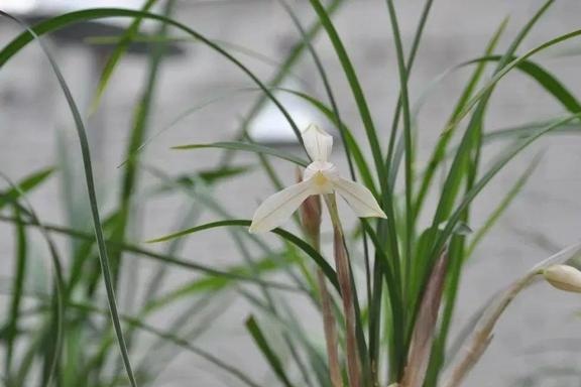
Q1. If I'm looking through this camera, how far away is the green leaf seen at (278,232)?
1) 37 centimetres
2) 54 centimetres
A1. 2

